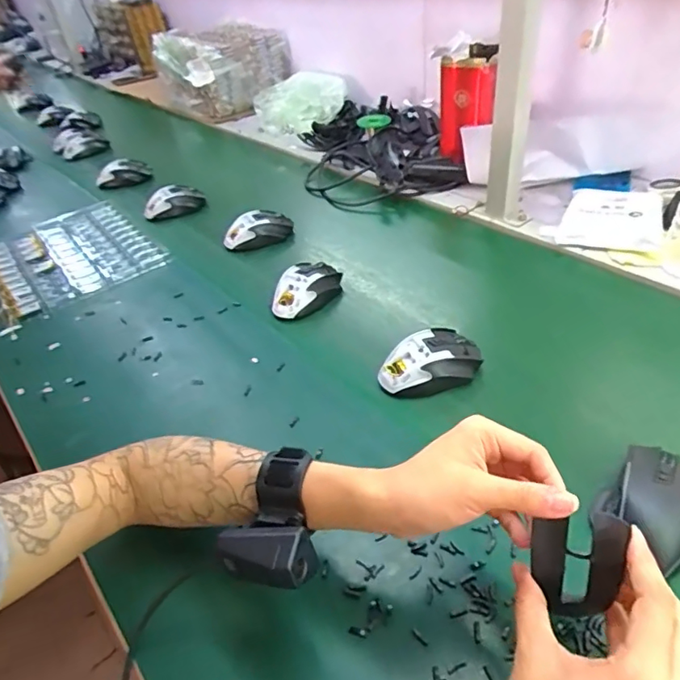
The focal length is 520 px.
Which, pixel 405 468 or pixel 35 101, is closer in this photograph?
pixel 405 468

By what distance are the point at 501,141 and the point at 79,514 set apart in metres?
0.731

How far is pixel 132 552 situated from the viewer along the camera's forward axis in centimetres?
46.5

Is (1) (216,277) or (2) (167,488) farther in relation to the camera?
(1) (216,277)

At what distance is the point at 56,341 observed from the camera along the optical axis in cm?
69.0

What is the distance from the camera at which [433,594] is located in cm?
39.5

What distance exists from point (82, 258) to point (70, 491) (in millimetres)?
611

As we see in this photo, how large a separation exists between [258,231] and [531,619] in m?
0.686

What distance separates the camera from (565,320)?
74.3 centimetres

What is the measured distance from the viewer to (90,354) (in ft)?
2.167

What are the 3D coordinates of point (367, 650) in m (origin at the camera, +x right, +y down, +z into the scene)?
(0.020, 0.221, 0.372)

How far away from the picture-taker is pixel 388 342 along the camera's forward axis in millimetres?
638

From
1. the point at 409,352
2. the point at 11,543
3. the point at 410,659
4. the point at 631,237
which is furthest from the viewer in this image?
the point at 631,237

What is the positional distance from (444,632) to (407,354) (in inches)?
10.98

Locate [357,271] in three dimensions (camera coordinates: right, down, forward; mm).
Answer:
(26, -101, 774)

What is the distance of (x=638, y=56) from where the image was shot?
81.0cm

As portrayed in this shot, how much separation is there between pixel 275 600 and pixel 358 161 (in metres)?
0.857

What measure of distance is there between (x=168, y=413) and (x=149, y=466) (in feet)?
0.594

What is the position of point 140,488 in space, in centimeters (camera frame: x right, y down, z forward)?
(-15.4, 11.5, 40.5)

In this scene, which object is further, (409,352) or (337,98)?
(337,98)

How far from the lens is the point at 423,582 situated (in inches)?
15.87

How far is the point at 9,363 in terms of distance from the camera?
2.188ft

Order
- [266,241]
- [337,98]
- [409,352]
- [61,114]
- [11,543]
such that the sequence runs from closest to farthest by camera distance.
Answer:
1. [11,543]
2. [409,352]
3. [266,241]
4. [337,98]
5. [61,114]
